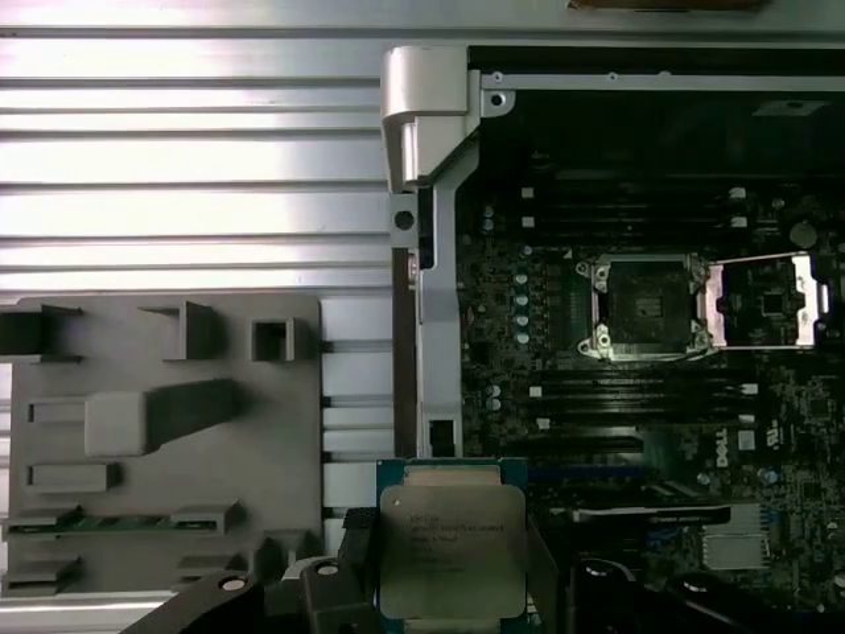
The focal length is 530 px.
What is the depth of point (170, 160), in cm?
38.9
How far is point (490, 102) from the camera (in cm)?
22.4
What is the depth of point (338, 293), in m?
0.386
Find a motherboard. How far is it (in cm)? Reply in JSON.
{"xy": [652, 353], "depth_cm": 36.6}
